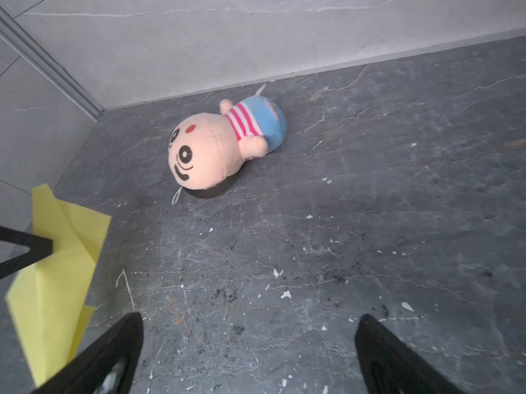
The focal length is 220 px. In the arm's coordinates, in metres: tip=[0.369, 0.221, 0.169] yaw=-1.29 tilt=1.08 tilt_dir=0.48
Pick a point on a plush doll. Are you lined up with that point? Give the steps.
Plush doll: at (214, 150)
Spot straight below the gripper: (301, 338)
Gap right in the image ≈ -0.070 m
Gap up in the image ≈ 0.186 m
Image right, in the arm's axes = (cos(yaw), sin(yaw)) = (cos(-1.29), sin(-1.29)) = (0.277, -0.961)
Image up, in the arm's axes = (-sin(yaw), cos(yaw)) = (0.961, 0.277)
Move = gap right × image right + gap up × image up = -0.070 × (0.277, -0.961) + 0.186 × (0.961, 0.277) = (0.159, 0.119) m
Goal = tip + move = (0.369, 0.221) + (0.159, 0.119) = (0.528, 0.340) m
Distance to move = √(0.159² + 0.119²) = 0.199 m
Lined up (within 0.02 m)? 0.199 ≥ 0.02, so no
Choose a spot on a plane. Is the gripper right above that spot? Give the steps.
Plane: at (56, 272)
Spot straight below the gripper: (301, 338)
Gap right in the image ≈ -0.236 m
Gap up in the image ≈ 0.058 m
Image right, in the arm's axes = (cos(yaw), sin(yaw)) = (cos(-1.29), sin(-1.29)) = (0.277, -0.961)
Image up, in the arm's axes = (-sin(yaw), cos(yaw)) = (0.961, 0.277)
Move = gap right × image right + gap up × image up = -0.236 × (0.277, -0.961) + 0.058 × (0.961, 0.277) = (-0.010, 0.243) m
Goal = tip + move = (0.369, 0.221) + (-0.010, 0.243) = (0.359, 0.464) m
Distance to move = √((-0.010)² + 0.243²) = 0.243 m
Lined up (within 0.02 m)? 0.243 ≥ 0.02, so no
